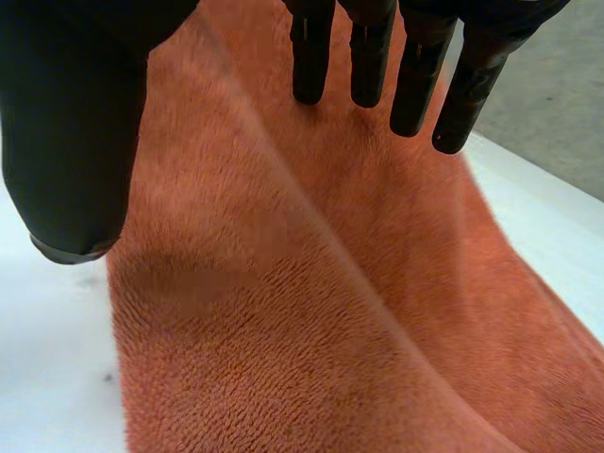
> Looking at this photo, what's the depth of the spot at (589, 306)?
28.8cm
> Distance from camera to the spot at (538, 60): does it exceed 40cm? (yes/no)
Yes
> Which one is more distant from the lens: the spot at (555, 67) or the spot at (552, 280)?
The spot at (555, 67)
> distance from camera to the spot at (511, 127)?
66.6cm
> Depth ordering question: the spot at (561, 276) in front of the spot at (577, 67) relative to the camera? (yes/no)
Yes
> What is the Euclidean distance between the spot at (552, 280) and the spot at (577, 67)?
45.3cm
